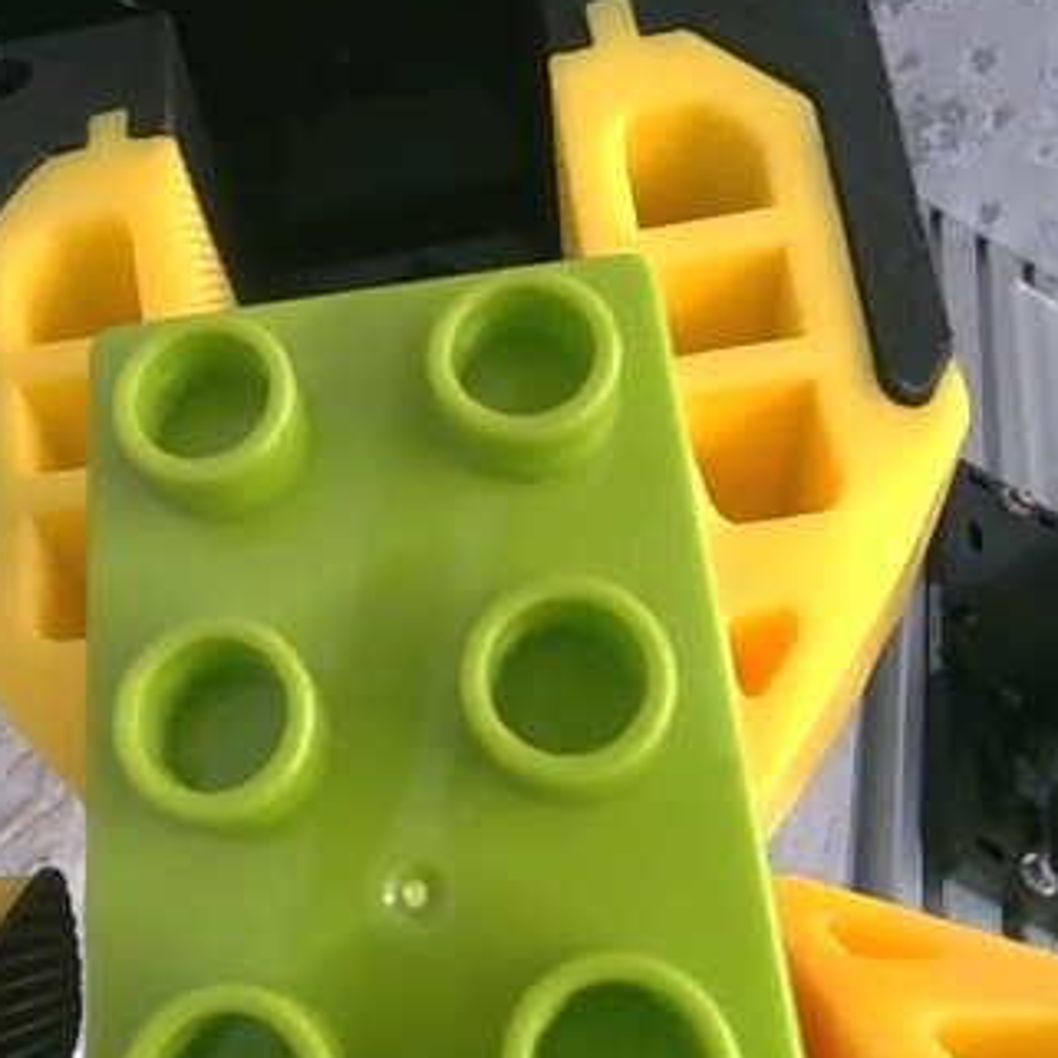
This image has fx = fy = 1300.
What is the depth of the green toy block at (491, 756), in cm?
6.0
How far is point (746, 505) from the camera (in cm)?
10.3
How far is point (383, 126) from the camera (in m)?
0.133
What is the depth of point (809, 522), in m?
0.092
